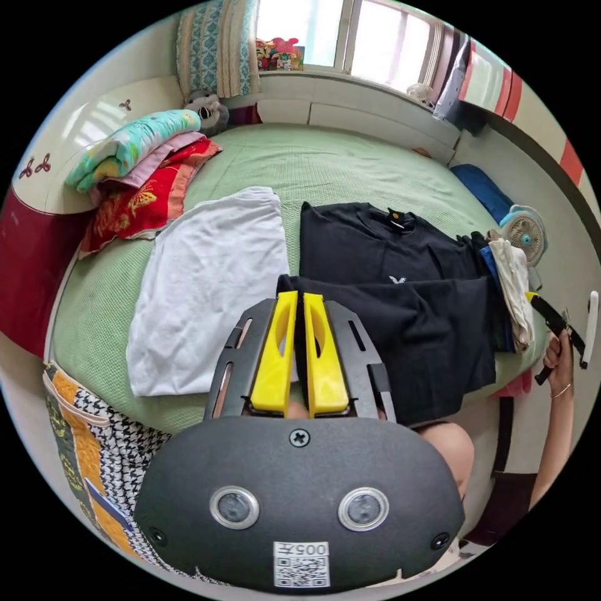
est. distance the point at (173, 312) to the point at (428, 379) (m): 0.43
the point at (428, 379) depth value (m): 0.24
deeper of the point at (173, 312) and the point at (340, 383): point at (173, 312)
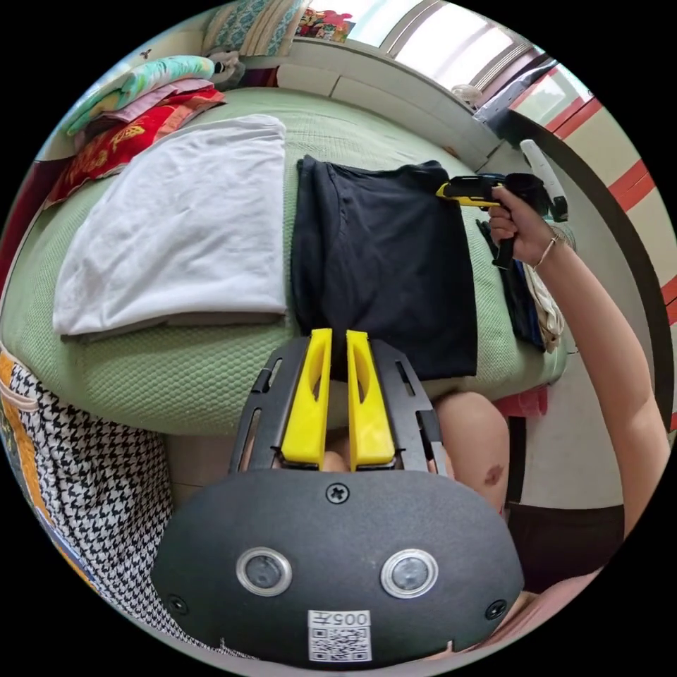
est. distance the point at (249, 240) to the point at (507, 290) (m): 0.51
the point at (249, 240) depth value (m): 0.17
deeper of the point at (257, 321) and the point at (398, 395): point at (257, 321)
